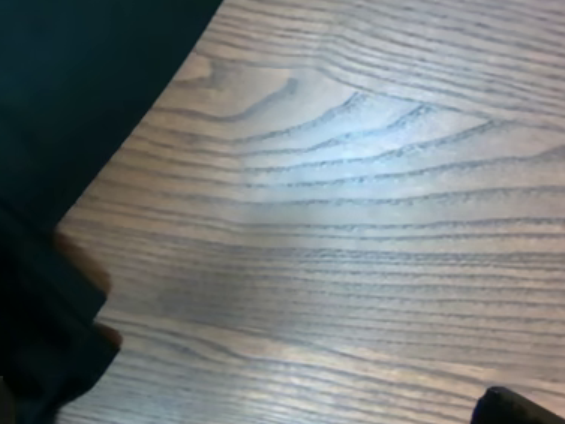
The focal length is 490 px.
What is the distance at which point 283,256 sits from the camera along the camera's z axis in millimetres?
232

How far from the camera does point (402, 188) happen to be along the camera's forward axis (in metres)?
0.23

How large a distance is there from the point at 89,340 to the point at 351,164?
14.7 centimetres

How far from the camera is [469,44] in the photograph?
23.0 cm

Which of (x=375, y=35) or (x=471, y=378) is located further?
(x=471, y=378)

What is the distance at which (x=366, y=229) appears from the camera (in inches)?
9.23

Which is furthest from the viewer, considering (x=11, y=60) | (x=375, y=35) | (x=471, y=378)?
(x=471, y=378)

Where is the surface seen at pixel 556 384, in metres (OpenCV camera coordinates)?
(0.139, 0.088, 0.253)

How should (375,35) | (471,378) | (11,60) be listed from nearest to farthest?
(11,60), (375,35), (471,378)

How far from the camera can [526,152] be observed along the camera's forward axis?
23.8 cm

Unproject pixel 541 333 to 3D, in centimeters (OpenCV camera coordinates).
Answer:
(12.9, 6.1, 24.9)

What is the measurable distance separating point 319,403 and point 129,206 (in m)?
0.13

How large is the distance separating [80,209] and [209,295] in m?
0.07

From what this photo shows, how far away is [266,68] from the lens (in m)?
0.22

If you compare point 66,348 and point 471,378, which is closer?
point 66,348

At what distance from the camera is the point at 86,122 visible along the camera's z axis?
210 mm

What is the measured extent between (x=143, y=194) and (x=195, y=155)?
30 mm

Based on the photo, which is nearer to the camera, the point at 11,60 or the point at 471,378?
the point at 11,60

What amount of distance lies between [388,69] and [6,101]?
168mm

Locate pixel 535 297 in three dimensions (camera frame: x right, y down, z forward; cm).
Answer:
(12.4, 4.2, 24.6)

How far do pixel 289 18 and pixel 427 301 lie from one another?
148 millimetres

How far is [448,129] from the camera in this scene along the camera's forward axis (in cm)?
23.3

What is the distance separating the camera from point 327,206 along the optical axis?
0.23 metres
